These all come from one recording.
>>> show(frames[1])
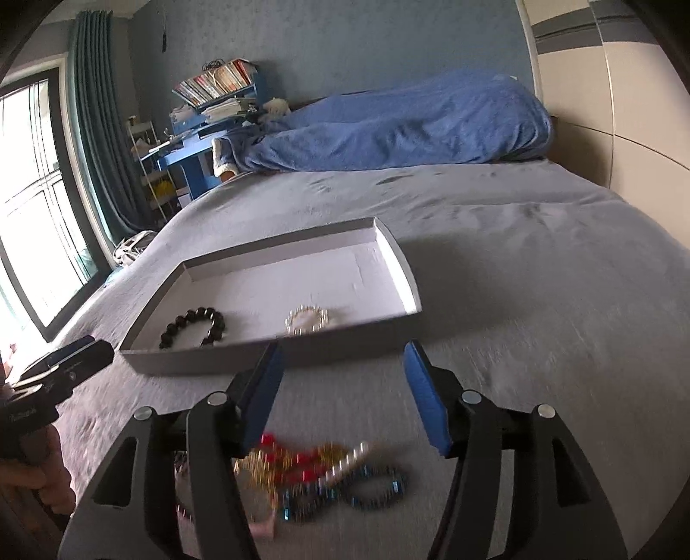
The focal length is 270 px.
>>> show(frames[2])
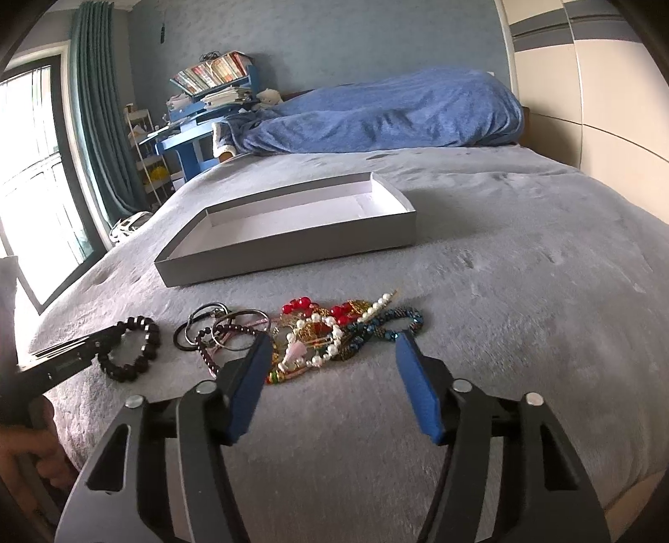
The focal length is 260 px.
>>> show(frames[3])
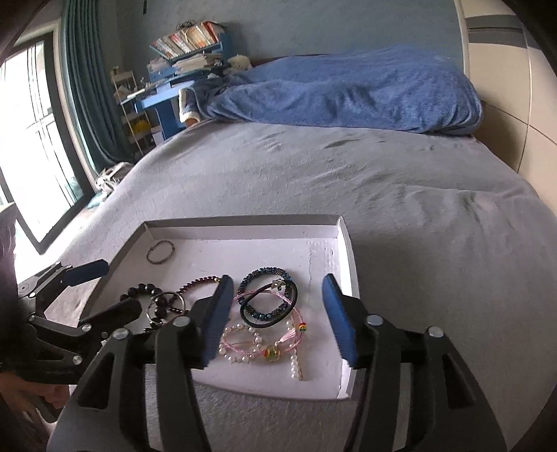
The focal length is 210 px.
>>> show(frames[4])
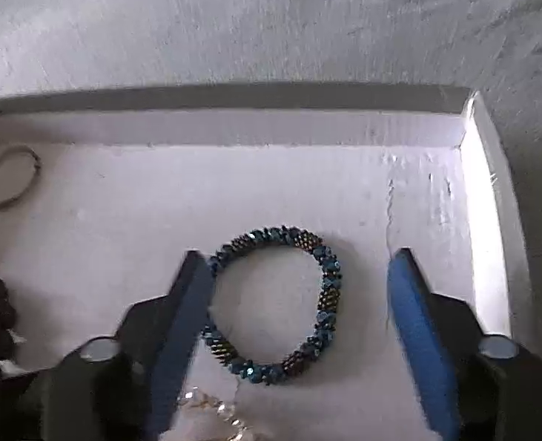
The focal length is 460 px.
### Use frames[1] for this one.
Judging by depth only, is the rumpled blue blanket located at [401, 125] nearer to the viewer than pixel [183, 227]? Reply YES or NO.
NO

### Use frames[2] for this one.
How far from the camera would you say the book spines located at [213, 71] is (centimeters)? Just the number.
127.1

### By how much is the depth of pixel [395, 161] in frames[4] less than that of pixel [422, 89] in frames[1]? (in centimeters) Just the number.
69.3

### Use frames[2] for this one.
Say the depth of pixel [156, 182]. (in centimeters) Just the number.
177.5

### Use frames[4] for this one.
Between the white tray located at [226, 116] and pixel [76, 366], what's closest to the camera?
pixel [76, 366]

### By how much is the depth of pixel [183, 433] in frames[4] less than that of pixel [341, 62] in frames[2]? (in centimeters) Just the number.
120.9

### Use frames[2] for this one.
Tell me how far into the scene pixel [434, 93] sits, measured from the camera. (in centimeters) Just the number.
85.4

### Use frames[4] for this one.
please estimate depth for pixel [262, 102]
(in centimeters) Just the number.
19.7

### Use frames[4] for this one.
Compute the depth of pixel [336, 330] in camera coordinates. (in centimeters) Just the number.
15.8

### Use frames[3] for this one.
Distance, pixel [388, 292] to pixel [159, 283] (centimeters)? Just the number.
26.7

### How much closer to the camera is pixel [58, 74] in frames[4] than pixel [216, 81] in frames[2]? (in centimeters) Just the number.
101.9

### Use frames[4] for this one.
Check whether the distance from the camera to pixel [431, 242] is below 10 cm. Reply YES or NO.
NO

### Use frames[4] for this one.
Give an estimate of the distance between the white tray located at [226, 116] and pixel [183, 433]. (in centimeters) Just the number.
13.7

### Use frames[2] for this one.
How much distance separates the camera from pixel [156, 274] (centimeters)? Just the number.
30.4

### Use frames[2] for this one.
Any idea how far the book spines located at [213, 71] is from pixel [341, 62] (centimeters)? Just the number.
91.0

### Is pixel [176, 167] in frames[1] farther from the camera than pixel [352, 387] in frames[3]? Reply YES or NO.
YES

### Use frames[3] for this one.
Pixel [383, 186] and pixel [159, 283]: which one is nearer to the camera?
pixel [159, 283]

